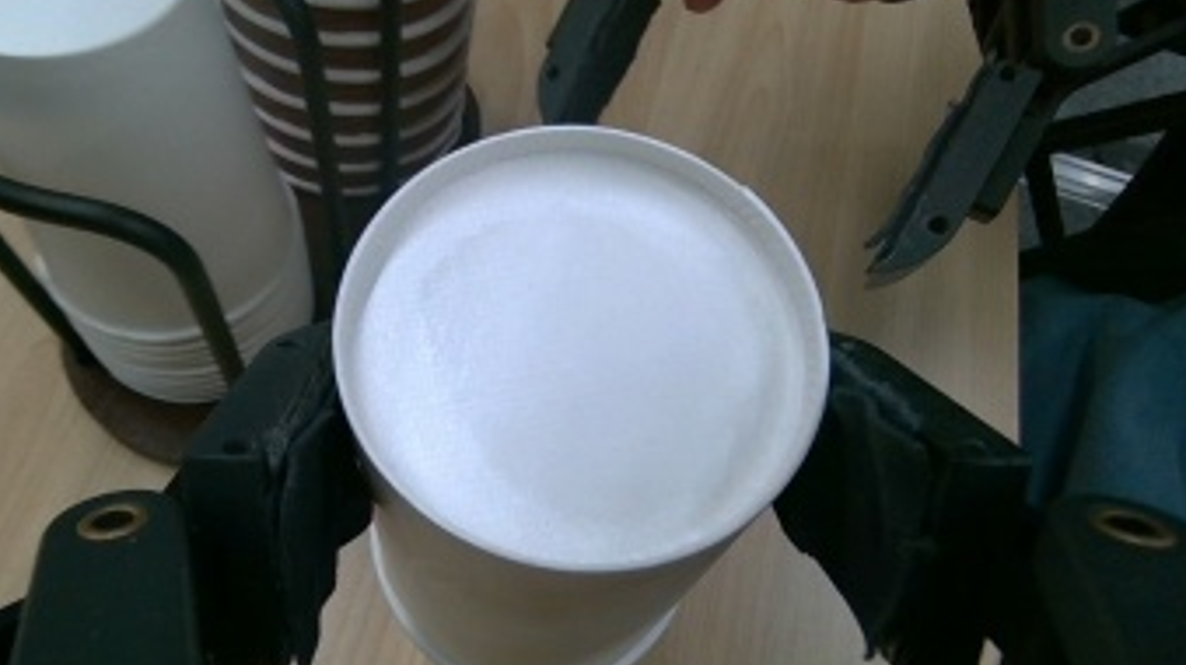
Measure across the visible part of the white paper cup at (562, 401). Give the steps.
Actual span ≈ 5.1 cm
Endpoints: (364, 236), (729, 541)
Span in pixels = √((729 − 364)² + (541 − 236)²) = 476 px
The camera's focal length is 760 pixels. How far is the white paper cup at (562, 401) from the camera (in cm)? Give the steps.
Depth = focal length × actual span ÷ span in pixels = 760 × 5.1 ÷ 476 = 8.1 cm
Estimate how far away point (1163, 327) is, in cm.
29.1
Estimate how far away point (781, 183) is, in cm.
33.3
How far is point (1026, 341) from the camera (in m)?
0.32
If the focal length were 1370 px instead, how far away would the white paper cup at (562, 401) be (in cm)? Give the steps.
Depth = focal length × actual span ÷ span in pixels = 1370 × 5.1 ÷ 476 = 14.7 cm
